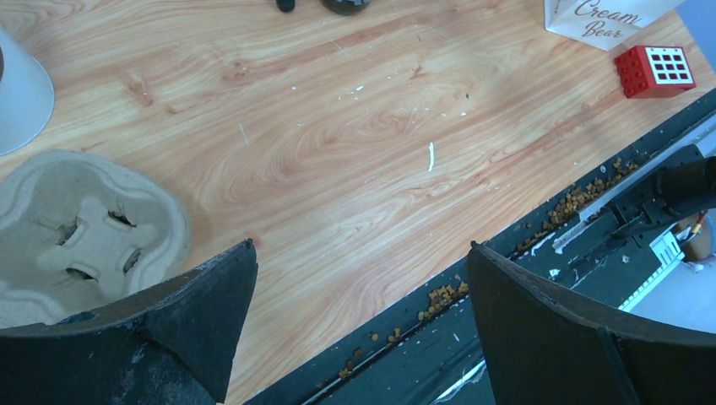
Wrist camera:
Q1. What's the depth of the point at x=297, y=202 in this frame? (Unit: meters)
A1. 0.347 m

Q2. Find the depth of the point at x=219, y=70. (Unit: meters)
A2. 0.351 m

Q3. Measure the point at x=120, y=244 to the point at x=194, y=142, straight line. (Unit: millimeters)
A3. 112 mm

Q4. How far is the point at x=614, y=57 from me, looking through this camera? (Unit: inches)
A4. 20.6 in

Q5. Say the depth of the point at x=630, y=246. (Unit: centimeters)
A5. 44.8 cm

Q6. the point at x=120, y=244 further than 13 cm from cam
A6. yes

